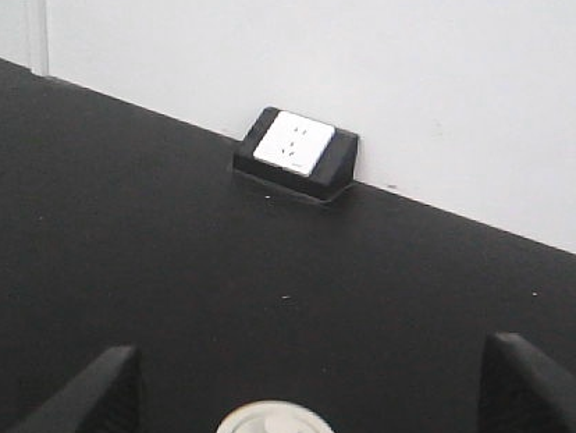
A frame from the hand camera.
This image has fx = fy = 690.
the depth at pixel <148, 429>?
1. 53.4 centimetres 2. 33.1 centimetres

1.

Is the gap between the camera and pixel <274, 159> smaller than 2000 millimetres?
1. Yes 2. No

1.

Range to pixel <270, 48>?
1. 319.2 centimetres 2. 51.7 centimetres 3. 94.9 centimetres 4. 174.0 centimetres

3.

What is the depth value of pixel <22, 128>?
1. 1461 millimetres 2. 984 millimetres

2.

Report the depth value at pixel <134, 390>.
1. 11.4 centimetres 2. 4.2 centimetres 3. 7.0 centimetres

1.

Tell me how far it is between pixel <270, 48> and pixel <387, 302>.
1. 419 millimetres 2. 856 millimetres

1.

